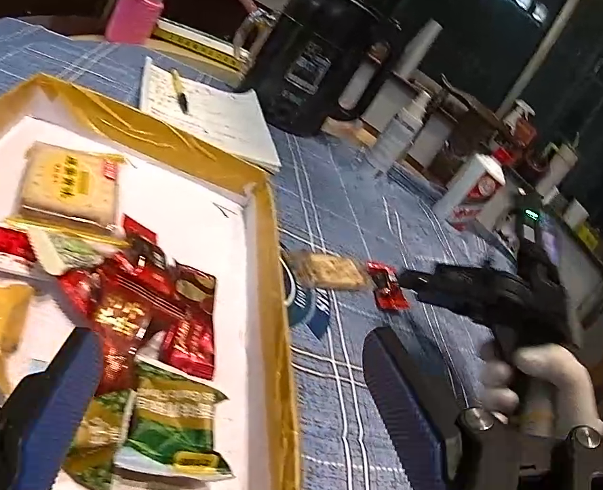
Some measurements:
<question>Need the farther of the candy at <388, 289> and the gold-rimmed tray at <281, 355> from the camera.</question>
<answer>candy</answer>
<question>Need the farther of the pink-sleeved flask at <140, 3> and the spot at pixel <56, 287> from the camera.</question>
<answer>pink-sleeved flask at <140, 3></answer>
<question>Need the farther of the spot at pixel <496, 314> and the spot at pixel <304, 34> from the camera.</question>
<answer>spot at pixel <304, 34></answer>
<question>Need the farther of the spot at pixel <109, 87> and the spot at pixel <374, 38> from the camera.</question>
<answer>spot at pixel <374, 38></answer>
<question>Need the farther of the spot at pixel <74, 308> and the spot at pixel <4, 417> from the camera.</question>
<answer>spot at pixel <74, 308></answer>
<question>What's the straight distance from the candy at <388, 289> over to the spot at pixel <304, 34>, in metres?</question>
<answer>0.380</answer>
